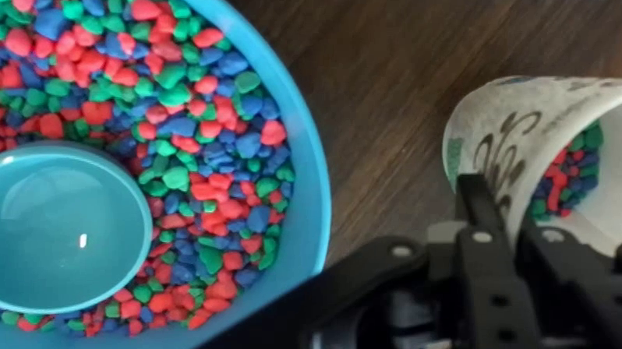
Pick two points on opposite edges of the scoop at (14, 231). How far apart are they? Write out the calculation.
Actual span ≈ 5.5 cm
Endpoints: (14, 149), (14, 310)
Span in pixels = 310 - 149 = 161 px
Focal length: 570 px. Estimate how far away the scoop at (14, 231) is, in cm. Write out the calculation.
Distance from the camera = focal length · actual span / span in pixels = 570 · 5.5 / 161 = 19.5 cm
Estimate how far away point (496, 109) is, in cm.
18.8
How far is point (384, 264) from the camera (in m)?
0.12
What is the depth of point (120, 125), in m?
0.20
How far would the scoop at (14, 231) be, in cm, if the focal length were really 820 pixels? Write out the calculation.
Distance from the camera = focal length · actual span / span in pixels = 820 · 5.5 / 161 = 28.0 cm
